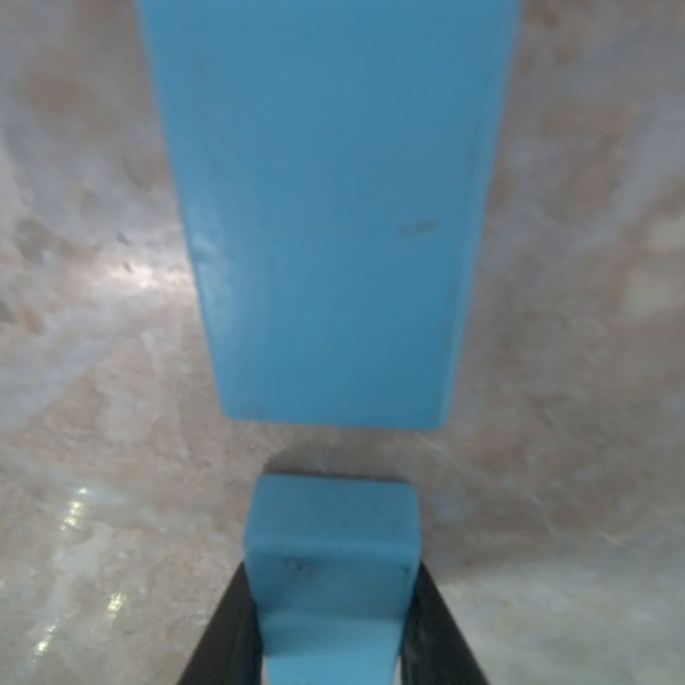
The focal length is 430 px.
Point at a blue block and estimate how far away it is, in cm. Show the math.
Pixel: (333, 535)
Opposite edges: (248, 580), (412, 593)
Apparent size = √((412 − 248)² + (593 − 580)²) = 165 px
True size ≈ 2.9 cm
Distance = focal length × true size ÷ apparent size = 430 × 2.9 ÷ 165 = 7.6 cm
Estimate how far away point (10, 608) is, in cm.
13.0
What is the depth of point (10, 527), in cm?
10.5
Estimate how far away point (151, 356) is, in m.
0.072
